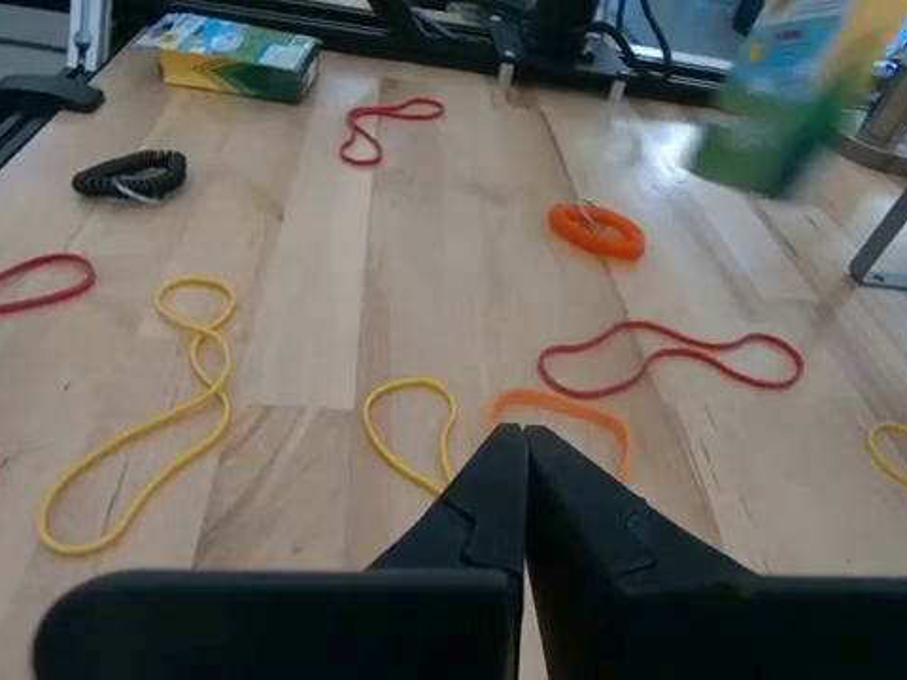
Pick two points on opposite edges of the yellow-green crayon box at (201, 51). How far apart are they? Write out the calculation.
Physical span ≈ 12.2 cm
Edge pixels: (139, 42), (316, 70)
Span in pixels = √((316 − 139)² + (70 − 42)²) = 179 px
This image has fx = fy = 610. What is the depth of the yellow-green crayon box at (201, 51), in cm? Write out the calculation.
Distance = focal length × physical span / span in pixels = 610 × 12.2 / 179 = 41.6 cm
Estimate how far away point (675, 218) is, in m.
0.42
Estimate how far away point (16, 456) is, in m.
0.20
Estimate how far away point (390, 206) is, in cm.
36.4
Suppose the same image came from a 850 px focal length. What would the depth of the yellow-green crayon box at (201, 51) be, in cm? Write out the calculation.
Distance = focal length × physical span / span in pixels = 850 × 12.2 / 179 = 57.9 cm
